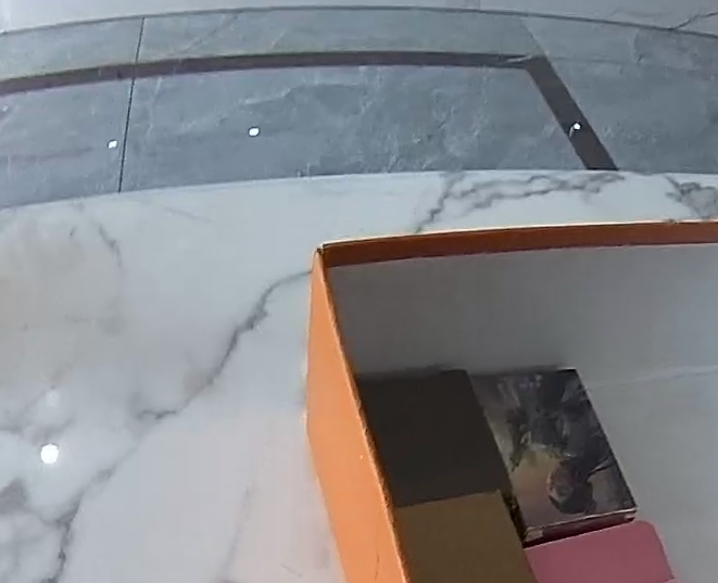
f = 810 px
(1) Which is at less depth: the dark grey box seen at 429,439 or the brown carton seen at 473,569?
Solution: the brown carton
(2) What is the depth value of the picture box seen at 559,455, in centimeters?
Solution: approximately 36.0 centimeters
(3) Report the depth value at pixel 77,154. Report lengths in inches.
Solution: approximately 48.6 inches
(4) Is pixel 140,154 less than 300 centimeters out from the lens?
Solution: yes
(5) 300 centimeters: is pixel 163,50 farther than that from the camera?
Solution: no
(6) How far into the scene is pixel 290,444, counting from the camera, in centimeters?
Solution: approximately 38.6 centimeters
